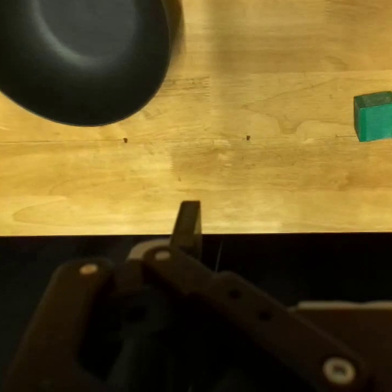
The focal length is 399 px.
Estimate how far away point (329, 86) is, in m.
0.41
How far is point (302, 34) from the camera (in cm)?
37.9
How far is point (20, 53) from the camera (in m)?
0.38
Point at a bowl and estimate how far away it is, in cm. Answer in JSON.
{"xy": [77, 70], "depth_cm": 39.8}
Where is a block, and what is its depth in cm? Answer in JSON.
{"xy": [377, 116], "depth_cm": 38.8}
